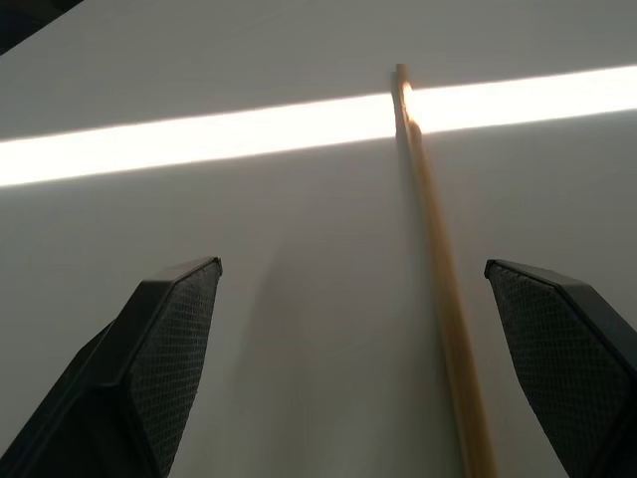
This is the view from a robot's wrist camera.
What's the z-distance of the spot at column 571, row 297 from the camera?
around 7.0cm
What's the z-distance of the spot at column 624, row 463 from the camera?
around 5.8cm
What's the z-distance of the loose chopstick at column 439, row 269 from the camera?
around 13.1cm
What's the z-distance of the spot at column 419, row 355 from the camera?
around 11.8cm
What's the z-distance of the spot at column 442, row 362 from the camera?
around 11.6cm
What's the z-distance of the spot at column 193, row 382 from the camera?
around 8.1cm
